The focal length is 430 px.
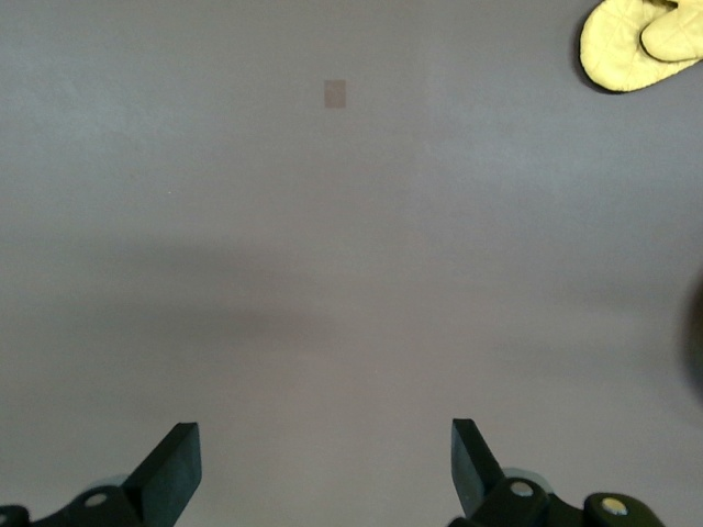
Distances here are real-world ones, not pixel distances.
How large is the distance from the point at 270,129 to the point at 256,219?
0.339 feet

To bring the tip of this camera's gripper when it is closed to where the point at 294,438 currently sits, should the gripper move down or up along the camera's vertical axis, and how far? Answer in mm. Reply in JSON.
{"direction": "down", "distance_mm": 158}

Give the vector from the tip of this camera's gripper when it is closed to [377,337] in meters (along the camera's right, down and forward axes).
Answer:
(0.038, 0.023, 0.358)

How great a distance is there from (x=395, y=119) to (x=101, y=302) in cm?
41.6

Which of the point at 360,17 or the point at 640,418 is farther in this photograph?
the point at 640,418

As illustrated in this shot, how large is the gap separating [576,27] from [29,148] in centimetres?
62.8

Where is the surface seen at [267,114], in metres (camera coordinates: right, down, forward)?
(-0.098, -0.173, 0.477)

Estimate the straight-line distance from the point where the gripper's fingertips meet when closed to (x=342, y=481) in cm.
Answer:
45.2

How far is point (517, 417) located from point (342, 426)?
225 millimetres

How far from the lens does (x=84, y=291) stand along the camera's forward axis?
1.695 feet

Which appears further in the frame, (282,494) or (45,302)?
(282,494)

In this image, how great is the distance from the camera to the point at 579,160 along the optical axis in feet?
1.583

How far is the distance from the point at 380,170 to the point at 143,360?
0.375 metres

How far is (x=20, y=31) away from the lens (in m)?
0.464

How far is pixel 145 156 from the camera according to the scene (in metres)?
0.487

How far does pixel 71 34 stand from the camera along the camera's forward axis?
46.4 cm

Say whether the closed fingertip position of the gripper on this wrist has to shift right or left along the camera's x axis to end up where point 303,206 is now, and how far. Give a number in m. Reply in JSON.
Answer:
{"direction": "left", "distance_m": 0.049}

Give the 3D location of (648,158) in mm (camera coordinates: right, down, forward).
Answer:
(335, -125, 481)

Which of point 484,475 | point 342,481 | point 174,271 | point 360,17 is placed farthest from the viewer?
point 342,481

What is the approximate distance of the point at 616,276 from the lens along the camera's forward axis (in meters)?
0.506

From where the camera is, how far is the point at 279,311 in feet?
1.698

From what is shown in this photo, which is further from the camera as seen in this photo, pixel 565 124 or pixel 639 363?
pixel 639 363

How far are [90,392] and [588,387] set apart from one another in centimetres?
63.2

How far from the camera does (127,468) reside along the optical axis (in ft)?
1.837

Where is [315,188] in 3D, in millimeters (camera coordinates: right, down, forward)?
(-45, -92, 490)

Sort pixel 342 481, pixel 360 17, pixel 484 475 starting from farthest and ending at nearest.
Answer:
pixel 342 481, pixel 360 17, pixel 484 475

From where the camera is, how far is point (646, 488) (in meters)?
0.556
